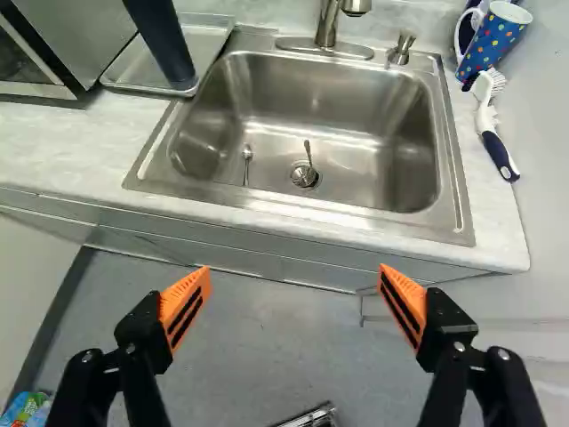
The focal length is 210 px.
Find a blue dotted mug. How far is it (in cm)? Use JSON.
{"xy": [495, 40], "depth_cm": 42.1}
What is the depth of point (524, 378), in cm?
8.7
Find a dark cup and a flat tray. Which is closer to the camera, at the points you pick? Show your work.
Dark cup: pixel (161, 40), depth ≈ 41.9 cm
Flat tray: pixel (210, 44), depth ≈ 56.4 cm
Depths: 41.9 < 56.4
Closer: dark cup
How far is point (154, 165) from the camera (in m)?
0.409
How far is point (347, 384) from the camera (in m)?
1.019
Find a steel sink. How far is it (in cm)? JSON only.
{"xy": [390, 151], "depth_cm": 65.3}
